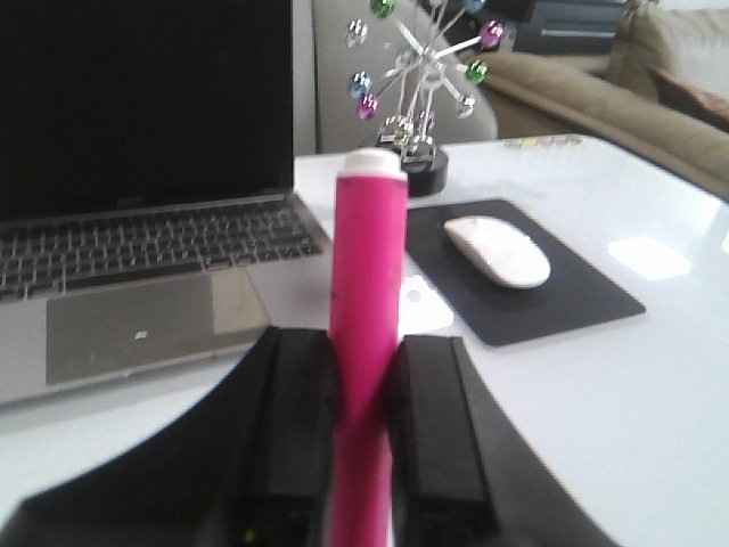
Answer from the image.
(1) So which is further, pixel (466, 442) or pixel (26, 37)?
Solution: pixel (26, 37)
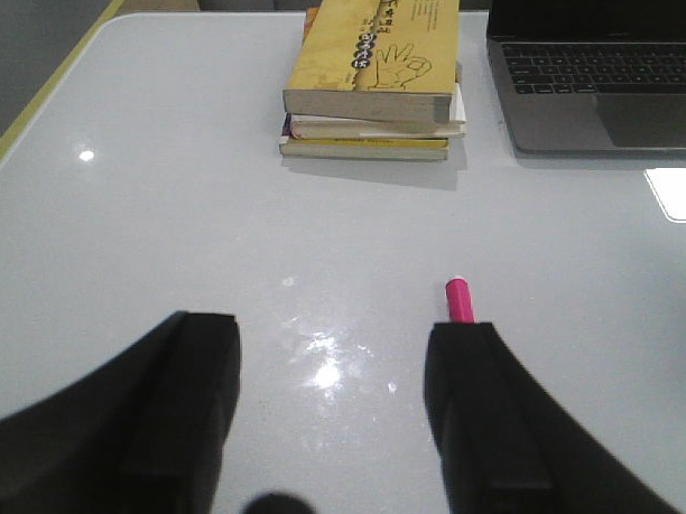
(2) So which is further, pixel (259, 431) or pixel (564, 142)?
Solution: pixel (564, 142)
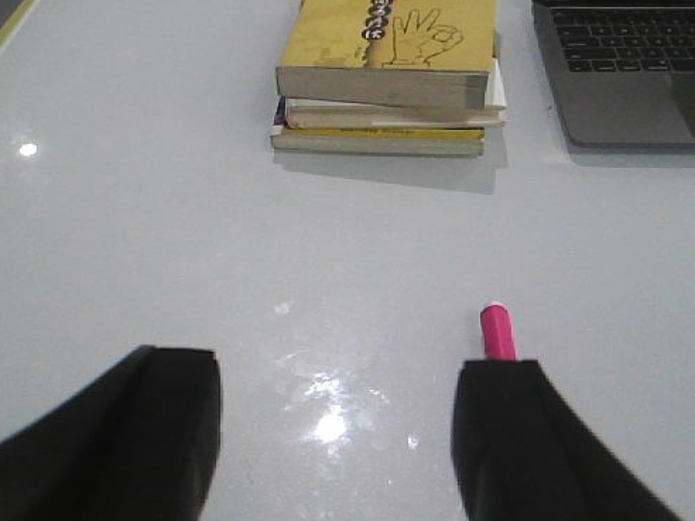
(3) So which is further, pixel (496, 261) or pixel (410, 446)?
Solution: pixel (496, 261)
